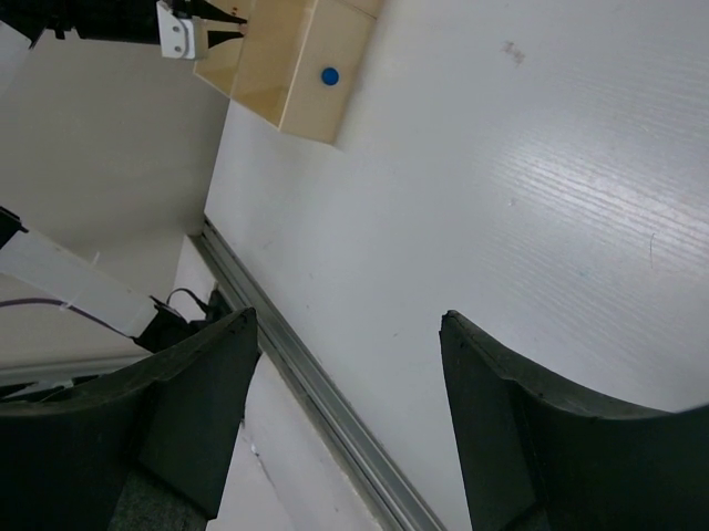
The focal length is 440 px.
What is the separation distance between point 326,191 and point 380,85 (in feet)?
0.46

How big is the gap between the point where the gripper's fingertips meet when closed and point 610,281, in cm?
21.9

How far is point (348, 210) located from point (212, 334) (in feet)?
1.31

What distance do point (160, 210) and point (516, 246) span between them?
730 mm

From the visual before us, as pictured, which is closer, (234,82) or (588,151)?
(588,151)

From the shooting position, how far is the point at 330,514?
49.9 cm

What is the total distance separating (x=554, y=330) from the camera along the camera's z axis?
1.034 ft

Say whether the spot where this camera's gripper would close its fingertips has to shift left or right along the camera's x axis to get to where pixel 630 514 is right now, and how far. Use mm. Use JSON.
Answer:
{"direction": "right", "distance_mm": 36}

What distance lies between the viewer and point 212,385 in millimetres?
105

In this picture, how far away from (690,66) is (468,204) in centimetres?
17.3

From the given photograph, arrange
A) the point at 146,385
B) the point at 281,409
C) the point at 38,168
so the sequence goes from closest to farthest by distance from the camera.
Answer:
the point at 146,385
the point at 281,409
the point at 38,168

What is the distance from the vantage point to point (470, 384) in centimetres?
10.5

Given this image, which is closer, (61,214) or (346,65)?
(346,65)

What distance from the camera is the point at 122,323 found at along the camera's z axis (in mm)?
588

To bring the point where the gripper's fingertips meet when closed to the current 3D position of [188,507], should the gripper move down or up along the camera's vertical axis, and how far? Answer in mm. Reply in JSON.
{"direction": "down", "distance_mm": 34}

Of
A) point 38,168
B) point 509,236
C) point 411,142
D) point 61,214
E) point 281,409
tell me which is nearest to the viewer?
point 509,236

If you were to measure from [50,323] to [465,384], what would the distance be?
949 millimetres

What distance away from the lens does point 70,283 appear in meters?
0.54

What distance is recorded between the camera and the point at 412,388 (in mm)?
419

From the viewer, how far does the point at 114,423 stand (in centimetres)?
6.5

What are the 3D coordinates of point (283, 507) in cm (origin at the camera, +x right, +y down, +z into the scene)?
(-11.0, 33.2, 58.5)

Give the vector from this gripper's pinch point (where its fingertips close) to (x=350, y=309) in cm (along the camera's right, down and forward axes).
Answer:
(-1.0, 3.4, 34.6)

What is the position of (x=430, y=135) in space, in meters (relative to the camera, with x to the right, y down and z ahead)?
(0.063, -0.121, 0.413)

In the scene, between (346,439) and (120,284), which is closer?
(346,439)

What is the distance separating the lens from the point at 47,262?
518 mm

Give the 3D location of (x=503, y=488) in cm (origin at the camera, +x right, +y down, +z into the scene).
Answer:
(2.6, 4.2, 8.1)

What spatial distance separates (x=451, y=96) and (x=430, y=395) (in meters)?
0.28
